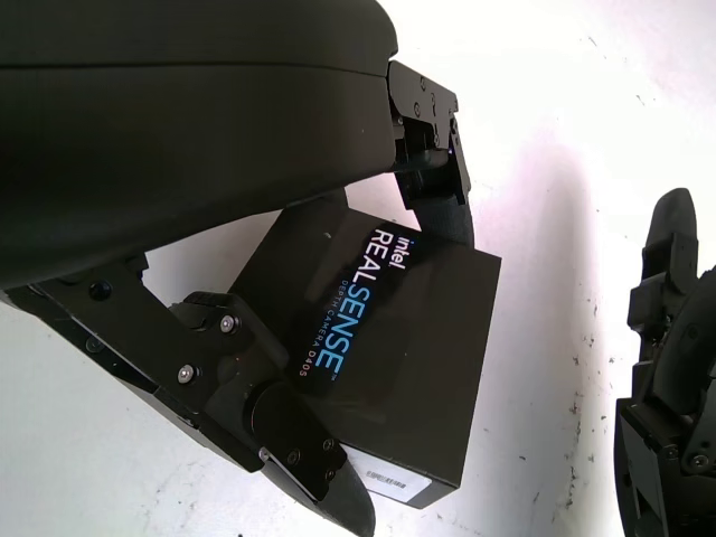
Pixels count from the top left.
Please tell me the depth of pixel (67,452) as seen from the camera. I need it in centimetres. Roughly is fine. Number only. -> 18
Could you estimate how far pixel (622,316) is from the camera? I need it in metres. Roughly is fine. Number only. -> 0.31
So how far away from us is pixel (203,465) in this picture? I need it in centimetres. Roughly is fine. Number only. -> 19
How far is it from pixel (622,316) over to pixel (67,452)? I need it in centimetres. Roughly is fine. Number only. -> 34
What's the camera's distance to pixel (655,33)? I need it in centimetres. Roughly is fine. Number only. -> 44
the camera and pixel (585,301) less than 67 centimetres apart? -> Yes.
